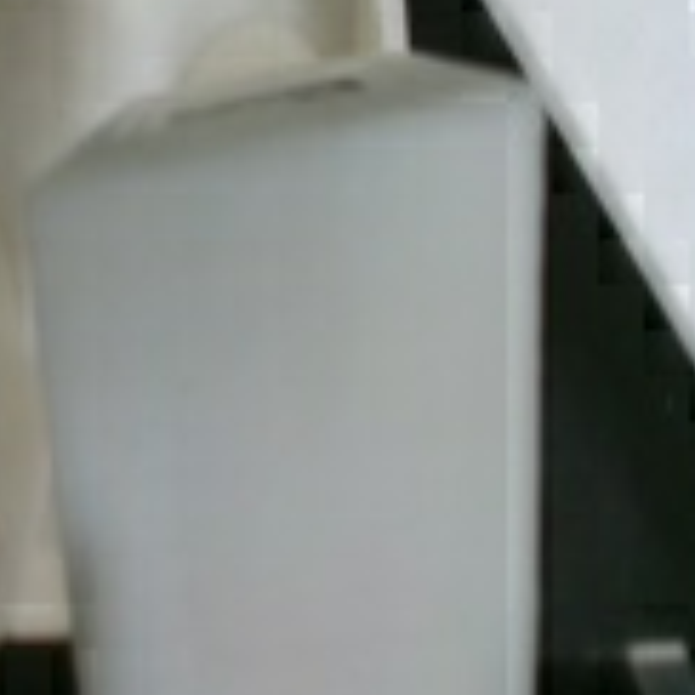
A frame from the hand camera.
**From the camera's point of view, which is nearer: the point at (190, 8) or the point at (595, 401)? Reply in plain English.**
Measured from the camera, the closer of the point at (190, 8) and the point at (595, 401) is the point at (190, 8).

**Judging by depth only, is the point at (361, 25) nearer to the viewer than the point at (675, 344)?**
Yes.

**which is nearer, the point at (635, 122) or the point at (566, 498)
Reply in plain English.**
In the depth comparison of the point at (635, 122) and the point at (566, 498), the closer one is the point at (635, 122).

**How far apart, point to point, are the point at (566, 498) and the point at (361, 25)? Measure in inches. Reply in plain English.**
The Euclidean distance from the point at (566, 498) to the point at (361, 25) measures 3.2in.

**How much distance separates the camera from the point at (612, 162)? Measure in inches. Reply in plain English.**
Looking through the camera, the point at (612, 162) is about 5.4in away.

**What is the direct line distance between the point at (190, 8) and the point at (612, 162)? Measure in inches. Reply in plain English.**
The direct distance between the point at (190, 8) and the point at (612, 162) works out to 2.6in.

